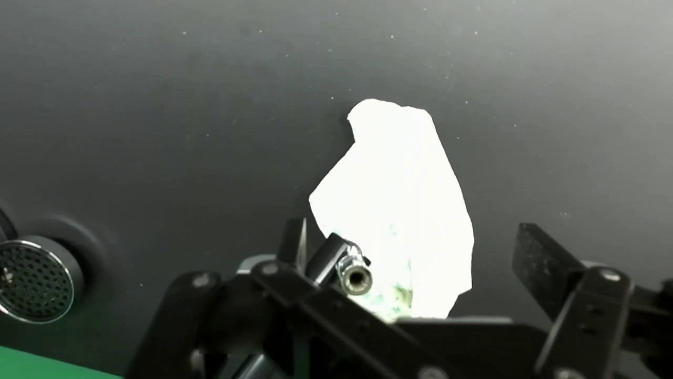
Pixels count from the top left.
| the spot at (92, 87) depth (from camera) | 0.347 m |
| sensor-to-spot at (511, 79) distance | 0.335 m |
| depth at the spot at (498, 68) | 0.332 m |
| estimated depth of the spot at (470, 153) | 0.355 m |
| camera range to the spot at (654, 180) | 0.358 m |
